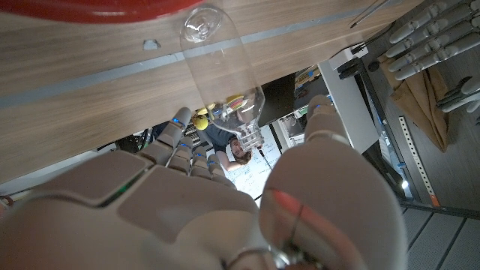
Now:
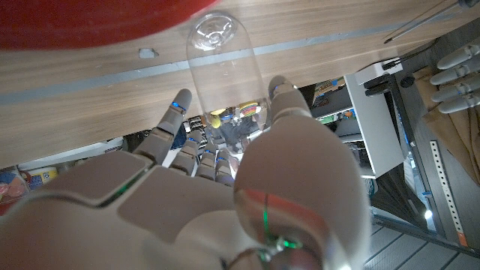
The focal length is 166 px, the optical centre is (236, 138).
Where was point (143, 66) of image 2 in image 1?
[146, 58]
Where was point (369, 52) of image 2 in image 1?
[339, 37]
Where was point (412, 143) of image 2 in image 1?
[384, 121]
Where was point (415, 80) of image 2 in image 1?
[380, 64]
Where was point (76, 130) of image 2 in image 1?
[74, 134]
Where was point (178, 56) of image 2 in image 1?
[176, 47]
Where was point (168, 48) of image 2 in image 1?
[167, 39]
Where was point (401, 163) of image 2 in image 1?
[377, 141]
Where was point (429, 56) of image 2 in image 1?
[389, 41]
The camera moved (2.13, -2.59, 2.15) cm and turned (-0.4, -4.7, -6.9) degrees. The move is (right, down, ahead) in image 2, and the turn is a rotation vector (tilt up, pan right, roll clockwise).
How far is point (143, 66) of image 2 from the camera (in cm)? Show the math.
Match in image 1: (146, 58)
Lens distortion: small, but non-square pixels can throw off triangulation
Depth by eye ≈ 17.4 cm
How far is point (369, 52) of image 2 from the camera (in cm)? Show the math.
Match in image 1: (339, 37)
Lens distortion: small, but non-square pixels can throw off triangulation
Depth by eye ≈ 41.5 cm
